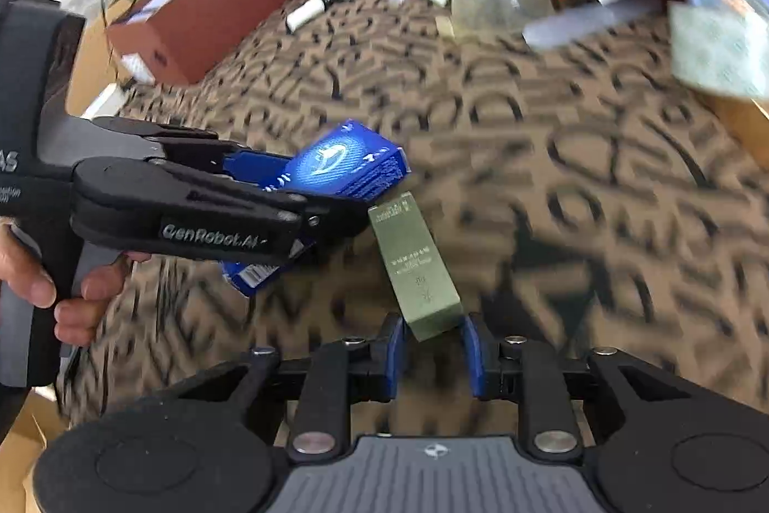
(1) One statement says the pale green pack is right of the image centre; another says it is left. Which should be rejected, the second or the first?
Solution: the second
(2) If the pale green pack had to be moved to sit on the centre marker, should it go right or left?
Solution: left
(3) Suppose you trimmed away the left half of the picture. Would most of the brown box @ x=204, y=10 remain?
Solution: no
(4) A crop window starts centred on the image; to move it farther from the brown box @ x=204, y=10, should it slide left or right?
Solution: right
